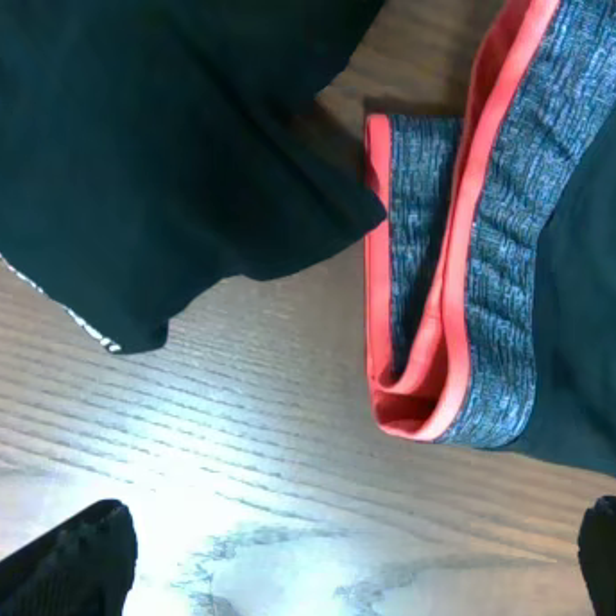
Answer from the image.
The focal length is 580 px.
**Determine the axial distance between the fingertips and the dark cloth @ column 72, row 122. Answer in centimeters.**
Approx. 13 cm.

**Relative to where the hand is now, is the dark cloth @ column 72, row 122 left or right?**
Left.

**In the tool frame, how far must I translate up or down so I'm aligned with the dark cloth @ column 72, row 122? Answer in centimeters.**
Up 5 cm.

